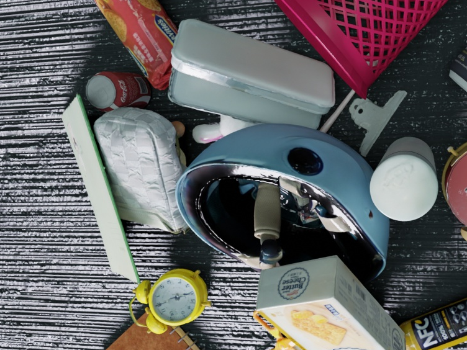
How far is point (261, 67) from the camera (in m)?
0.685
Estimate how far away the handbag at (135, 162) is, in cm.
77.2
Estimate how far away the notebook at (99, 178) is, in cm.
79.7
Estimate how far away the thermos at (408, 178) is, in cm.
65.1
